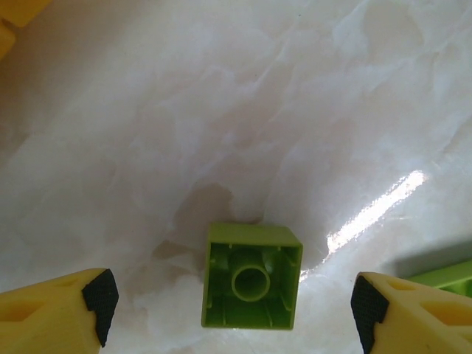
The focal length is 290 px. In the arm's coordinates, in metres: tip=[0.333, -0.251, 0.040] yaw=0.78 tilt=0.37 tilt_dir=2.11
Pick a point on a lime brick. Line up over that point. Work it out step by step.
Lime brick: pixel (252, 276)
Spot straight below the gripper: (232, 277)
Error right in the image ~ 0.008 m
Error up in the image ~ -0.002 m
Image right, in the arm's axes = (cos(yaw), sin(yaw)) = (cos(0.78), sin(0.78)) = (0.711, 0.703)
Image up, in the arm's axes = (-sin(yaw), cos(yaw)) = (-0.703, 0.711)
Move = error right * image right + error up * image up = 0.008 * (0.711, 0.703) + (-0.002) * (-0.703, 0.711) = (0.007, 0.004) m
Goal = tip + move = (0.333, -0.251) + (0.007, 0.004) = (0.340, -0.247) m
Length of the move = sqrt(0.007**2 + 0.004**2) = 0.008 m
Lined up already (within 0.02 m)? 0.008 < 0.02, so yes
